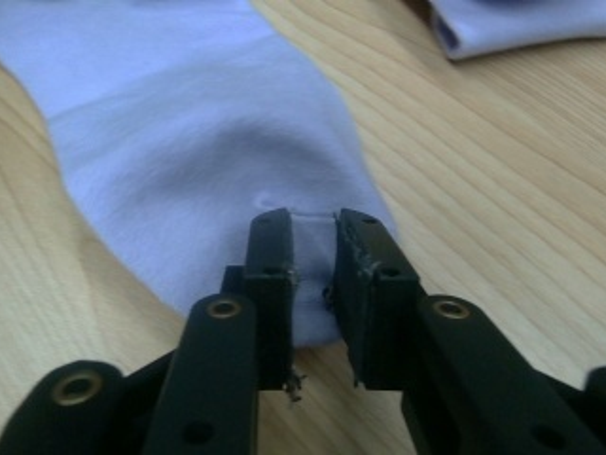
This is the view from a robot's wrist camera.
**I want to know how far pixel <103, 302> is from the camera. (in inches) No need to be exact. Number only.**
4

**Give me the depth of pixel <48, 50>. (in inches) No need to be exact. Number only.**
5

**Determine the distance from pixel <48, 50> to pixel <478, 25>. (in inches) No need to be exact. Number only.**
6

**Tell me: pixel <478, 25> or pixel <315, 203>, which is nearer the camera?**
pixel <315, 203>

**Which is further into the scene, pixel <91, 35> or pixel <59, 361>?**
pixel <91, 35>

**Tell me the distance between the camera and pixel <478, 309>. (in inches) No need to be exact. Number only.**
3

